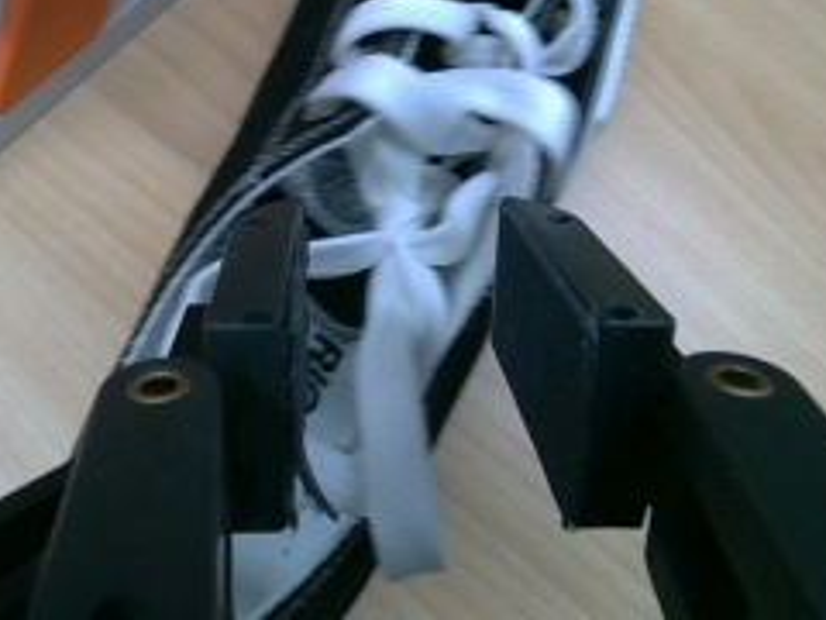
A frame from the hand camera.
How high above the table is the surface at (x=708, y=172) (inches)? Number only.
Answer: 0.0
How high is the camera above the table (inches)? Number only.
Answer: 7.8
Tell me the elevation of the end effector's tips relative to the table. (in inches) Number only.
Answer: 3.5
